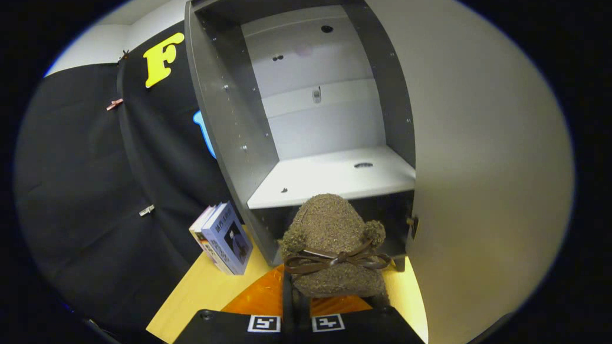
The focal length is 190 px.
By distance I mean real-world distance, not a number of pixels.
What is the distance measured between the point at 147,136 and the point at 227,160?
0.692m

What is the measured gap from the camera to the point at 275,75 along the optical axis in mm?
521

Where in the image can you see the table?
[197, 294]

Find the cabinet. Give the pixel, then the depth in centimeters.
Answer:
(321, 117), 57.0 centimeters

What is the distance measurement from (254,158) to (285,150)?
0.168 metres

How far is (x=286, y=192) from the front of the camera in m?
0.408

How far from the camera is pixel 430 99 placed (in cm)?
21.2

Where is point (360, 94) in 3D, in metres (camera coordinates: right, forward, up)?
(0.170, 0.526, 0.276)

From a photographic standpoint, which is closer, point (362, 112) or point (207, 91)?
point (207, 91)

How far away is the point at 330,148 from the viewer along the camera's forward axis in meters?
0.608

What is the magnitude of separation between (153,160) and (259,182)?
67.8 cm

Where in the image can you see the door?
(480, 159)

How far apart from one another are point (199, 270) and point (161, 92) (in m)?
0.927

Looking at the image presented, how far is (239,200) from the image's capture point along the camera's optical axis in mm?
378

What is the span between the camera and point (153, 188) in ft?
2.380

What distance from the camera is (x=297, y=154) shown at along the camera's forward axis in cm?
62.5

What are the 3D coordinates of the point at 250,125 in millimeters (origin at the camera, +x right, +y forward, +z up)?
(-145, 476, 142)

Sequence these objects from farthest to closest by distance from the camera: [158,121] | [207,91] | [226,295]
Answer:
1. [158,121]
2. [226,295]
3. [207,91]

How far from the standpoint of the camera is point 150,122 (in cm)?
64.3

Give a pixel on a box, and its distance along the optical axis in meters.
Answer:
(224, 239), 0.491 meters

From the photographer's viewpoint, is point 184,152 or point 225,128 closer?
point 225,128
